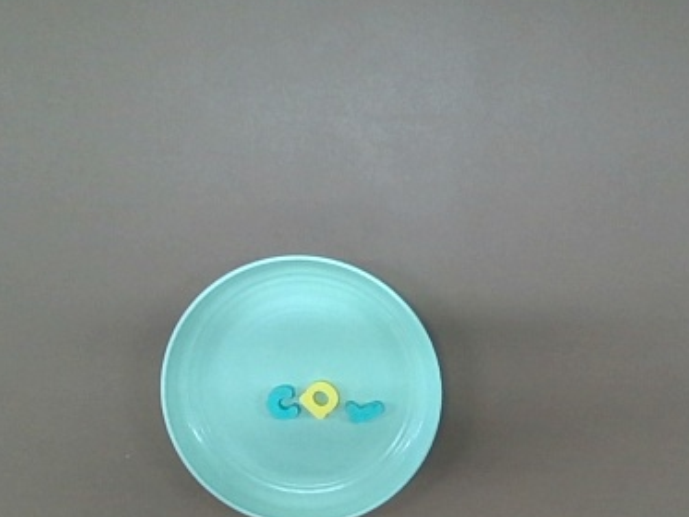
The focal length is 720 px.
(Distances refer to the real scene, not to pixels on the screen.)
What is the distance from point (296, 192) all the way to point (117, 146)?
0.423 feet

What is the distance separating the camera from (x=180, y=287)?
52.4cm

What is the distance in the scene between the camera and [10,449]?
539 mm

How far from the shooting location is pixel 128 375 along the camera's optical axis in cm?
53.1

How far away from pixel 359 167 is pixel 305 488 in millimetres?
237

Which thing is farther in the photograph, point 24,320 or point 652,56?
point 24,320

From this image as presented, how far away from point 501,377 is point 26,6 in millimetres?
418

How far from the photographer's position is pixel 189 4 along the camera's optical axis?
50.9 cm

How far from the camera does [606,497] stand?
51.9 centimetres

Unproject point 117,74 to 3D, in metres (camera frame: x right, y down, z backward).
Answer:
(-0.155, -0.125, -0.515)

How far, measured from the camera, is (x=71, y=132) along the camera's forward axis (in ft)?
1.70

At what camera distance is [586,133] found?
19.76 inches

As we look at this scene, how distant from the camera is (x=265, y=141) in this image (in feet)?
1.68

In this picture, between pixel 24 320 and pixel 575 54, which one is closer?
pixel 575 54

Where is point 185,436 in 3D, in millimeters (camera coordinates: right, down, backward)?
(-114, 128, -509)

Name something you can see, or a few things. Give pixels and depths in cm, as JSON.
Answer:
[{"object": "green plate", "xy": [300, 460], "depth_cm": 52.1}]

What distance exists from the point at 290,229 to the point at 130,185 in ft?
0.38
